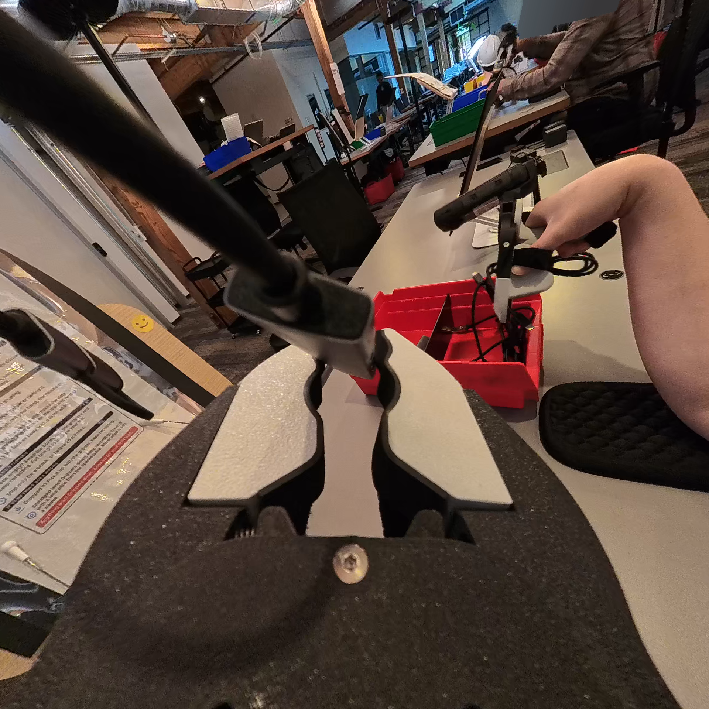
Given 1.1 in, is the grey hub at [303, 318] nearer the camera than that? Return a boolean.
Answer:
False
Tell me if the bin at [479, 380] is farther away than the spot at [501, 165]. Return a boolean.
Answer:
False
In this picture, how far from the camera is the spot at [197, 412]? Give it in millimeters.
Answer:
About 420 mm
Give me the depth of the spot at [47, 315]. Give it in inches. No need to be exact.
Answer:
About 13 in
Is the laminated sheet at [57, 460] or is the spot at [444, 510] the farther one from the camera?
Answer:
The laminated sheet at [57, 460]
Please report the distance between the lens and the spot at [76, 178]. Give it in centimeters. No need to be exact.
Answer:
About 345 cm
